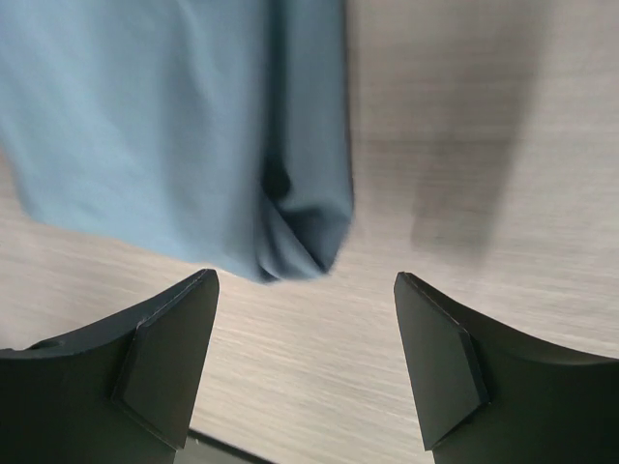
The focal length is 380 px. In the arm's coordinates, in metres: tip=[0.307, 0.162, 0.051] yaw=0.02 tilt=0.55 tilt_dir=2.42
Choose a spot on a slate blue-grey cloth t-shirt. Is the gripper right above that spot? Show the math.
Slate blue-grey cloth t-shirt: at (175, 128)
Where the gripper would land: (330, 244)
Gap right in the image ~ -0.063 m
Gap up in the image ~ 0.049 m
Image right, in the arm's axes = (cos(yaw), sin(yaw)) = (cos(0.02), sin(0.02)) = (1.000, 0.020)
Image up, in the arm's axes = (-sin(yaw), cos(yaw)) = (-0.020, 1.000)
Move = gap right * image right + gap up * image up = -0.063 * (1.000, 0.020) + 0.049 * (-0.020, 1.000) = (-0.064, 0.048) m
New position = tip + move = (0.307, 0.162) + (-0.064, 0.048) = (0.243, 0.210) m
Distance to move = sqrt((-0.064)**2 + 0.048**2) = 0.080 m
Lined up (within 0.02 m)? 0.080 >= 0.02, so no
